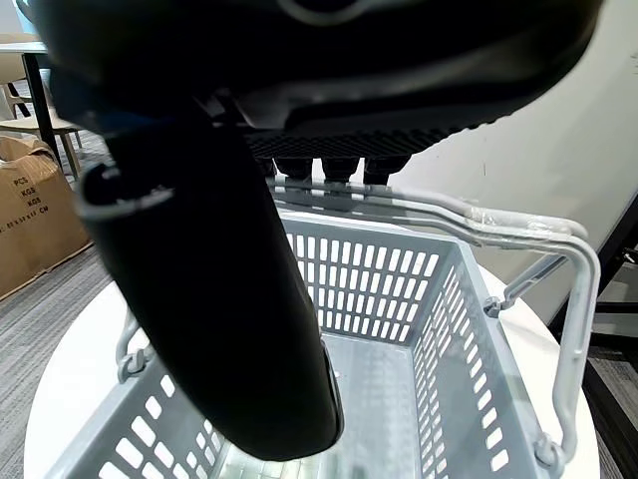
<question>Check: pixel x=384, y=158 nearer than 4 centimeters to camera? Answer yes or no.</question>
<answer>no</answer>
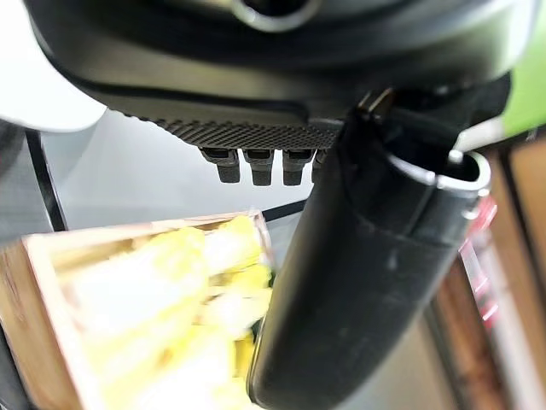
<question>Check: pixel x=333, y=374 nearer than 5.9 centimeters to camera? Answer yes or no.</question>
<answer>no</answer>
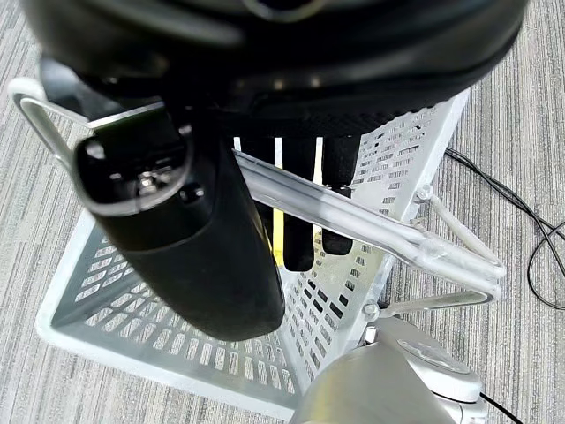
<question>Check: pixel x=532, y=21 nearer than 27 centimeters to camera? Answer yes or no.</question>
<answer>no</answer>
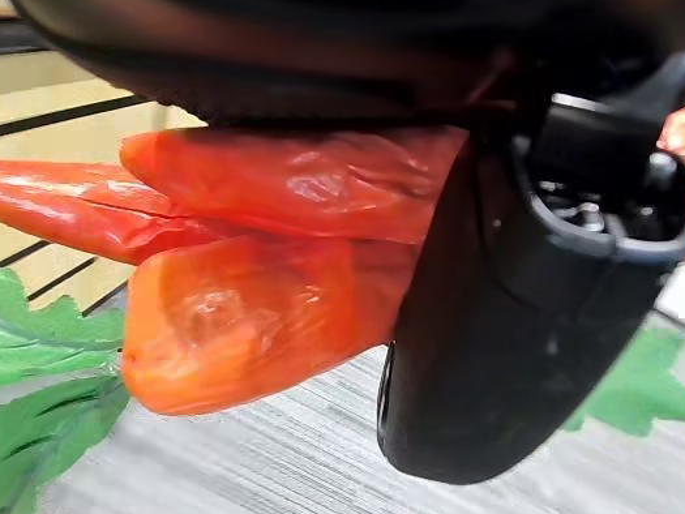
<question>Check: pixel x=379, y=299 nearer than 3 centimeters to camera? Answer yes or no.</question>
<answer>no</answer>
